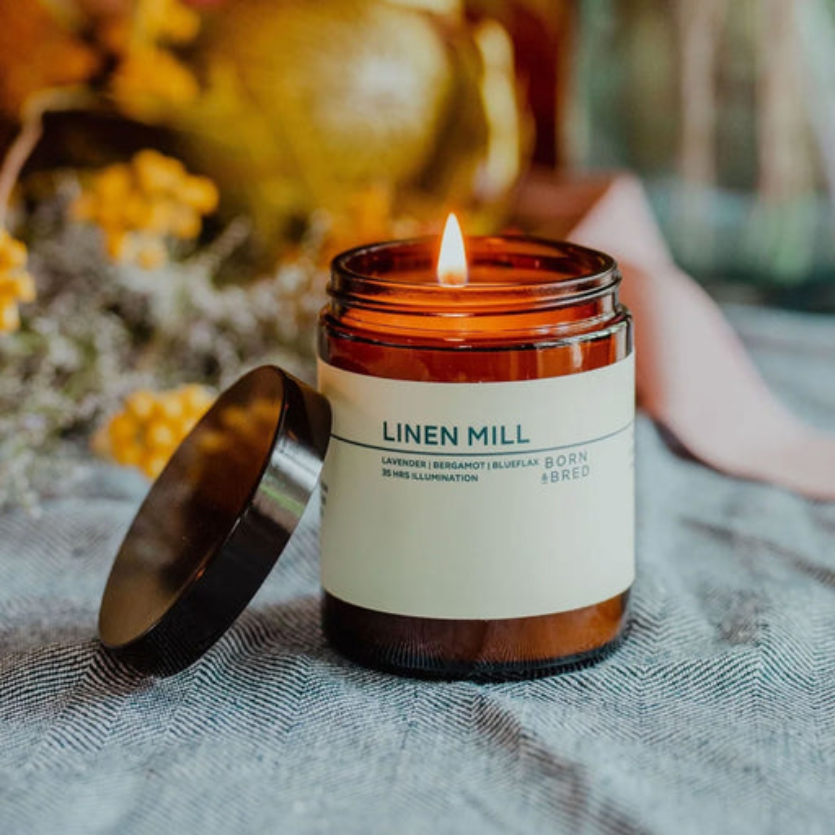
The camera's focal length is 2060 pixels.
The cream paper label at pixel (478, 493) — depth?
A: 33.3 inches
B: 124.9 inches
C: 17.2 inches
D: 64.5 inches

C

Give me the range from the camera to the candle flame at pixel (452, 255).
A: 10.6 inches
B: 17.9 inches

B

10 inches — is the lit candle at pixel (477, 457) closer than that to the camera?
A: Yes
B: No

B

I'd like the distance from the camera to the jar rim at pixel (485, 271).
A: 58.5 inches
B: 102.4 inches
C: 33.5 inches
D: 19.1 inches

D

What depth does the camera see the spot at pixel (291, 344) at?
A: 16.8 inches
B: 10.8 inches
C: 26.3 inches
D: 41.1 inches

C

Tell me how far it is between the lit candle at pixel (477, 457) and the candle flame at pixel (452, 255).
A: 4.1 inches
B: 1.9 inches

B

Farther one, the spot at pixel (599, 343) or the spot at pixel (517, 155)?
A: the spot at pixel (599, 343)
B: the spot at pixel (517, 155)

B

